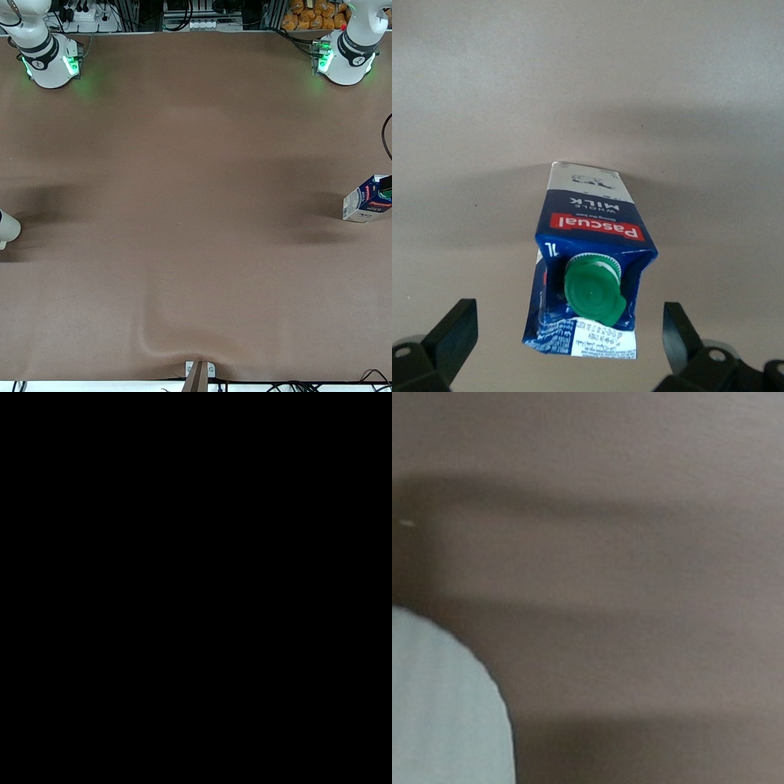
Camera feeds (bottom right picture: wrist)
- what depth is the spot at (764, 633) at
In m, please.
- Looks like 0.165 meters.
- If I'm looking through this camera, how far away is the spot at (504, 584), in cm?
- Close to 15.9 centimeters.
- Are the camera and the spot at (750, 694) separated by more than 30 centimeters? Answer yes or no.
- No.
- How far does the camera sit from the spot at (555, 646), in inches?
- Roughly 6.5 inches from the viewpoint.
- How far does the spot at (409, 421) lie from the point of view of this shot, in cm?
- Maybe 14.6 centimeters.
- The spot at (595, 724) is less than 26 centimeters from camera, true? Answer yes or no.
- Yes.
